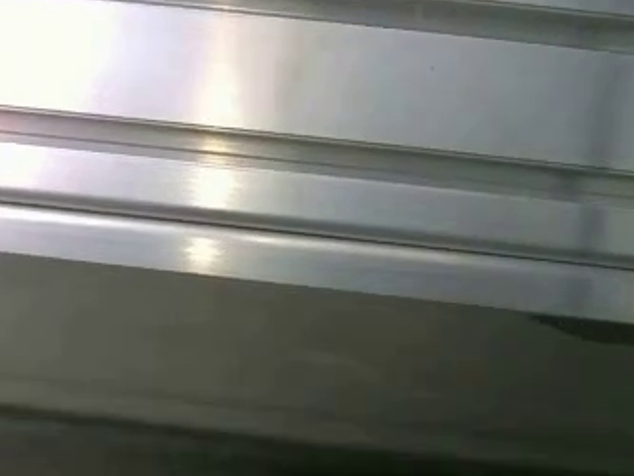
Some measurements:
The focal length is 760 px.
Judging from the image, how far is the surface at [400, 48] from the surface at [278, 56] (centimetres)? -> 3.3 cm
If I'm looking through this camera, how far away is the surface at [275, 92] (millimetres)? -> 208 mm
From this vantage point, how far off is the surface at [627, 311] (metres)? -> 0.201 m
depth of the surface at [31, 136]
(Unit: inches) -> 8.5 in
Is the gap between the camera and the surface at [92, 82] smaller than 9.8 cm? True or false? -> false
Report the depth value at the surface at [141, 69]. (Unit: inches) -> 8.3 in
